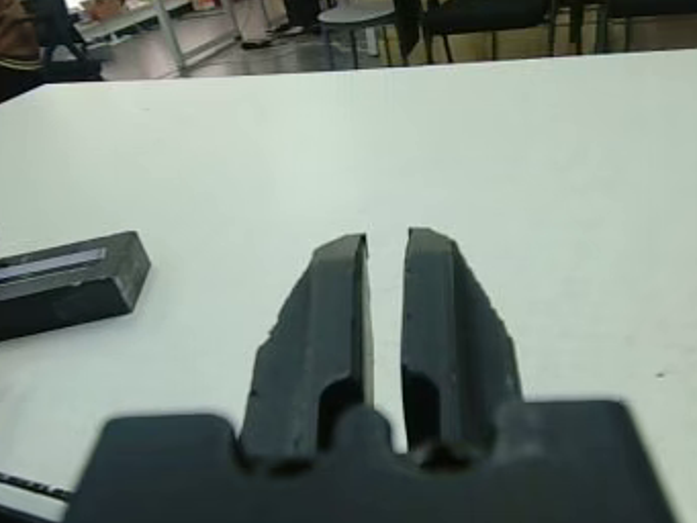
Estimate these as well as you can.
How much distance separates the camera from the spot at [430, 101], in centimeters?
It's about 52 cm away.
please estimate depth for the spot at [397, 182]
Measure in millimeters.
Roughly 410 mm.
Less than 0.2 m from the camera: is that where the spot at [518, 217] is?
no
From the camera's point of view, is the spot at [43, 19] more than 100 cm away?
yes
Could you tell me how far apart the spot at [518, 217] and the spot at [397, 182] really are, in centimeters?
Somewhere around 10 cm.
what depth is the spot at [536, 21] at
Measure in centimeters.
About 198 cm from the camera.
